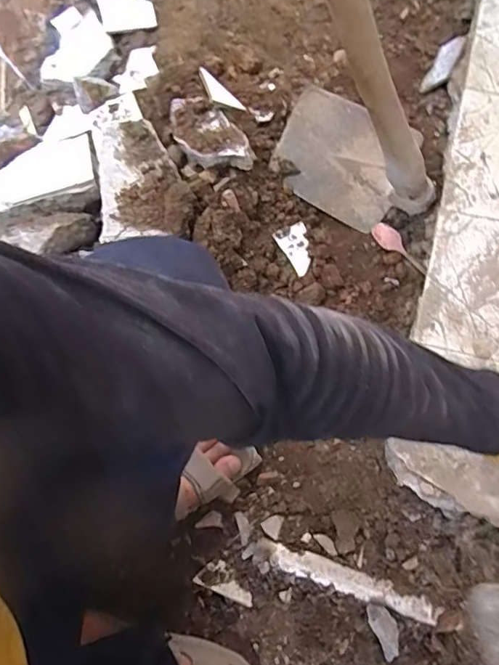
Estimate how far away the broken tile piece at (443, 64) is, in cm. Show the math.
Edges: (459, 36), (428, 92)
Actual span ~ 10.5 cm
Apparent span = sqrt((459 - 428)**2 + (92 - 36)**2) = 64 px
Focal length ~ 500 px
Distance from the camera = focal length * actual span / apparent span = 500 * 10.5 / 64 = 82.0 cm
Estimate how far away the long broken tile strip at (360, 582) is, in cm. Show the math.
Edges: (257, 545), (440, 613)
Actual span ~ 26.8 cm
Apparent span = sqrt((440 - 257)**2 + (613 - 545)**2) = 195 px
Distance from the camera = focal length * actual span / apparent span = 500 * 26.8 / 195 = 68.7 cm
